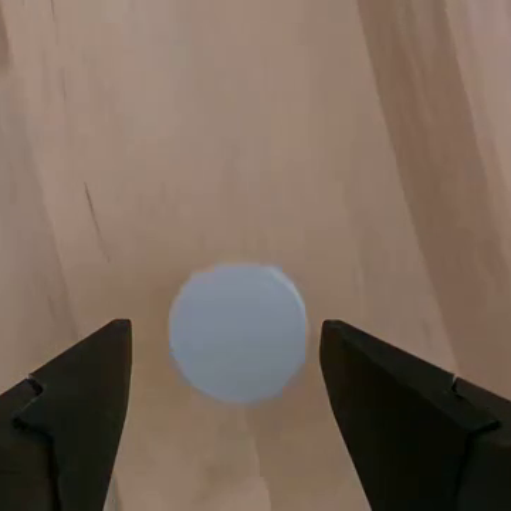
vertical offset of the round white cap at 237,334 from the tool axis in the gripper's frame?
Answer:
1.1 cm up
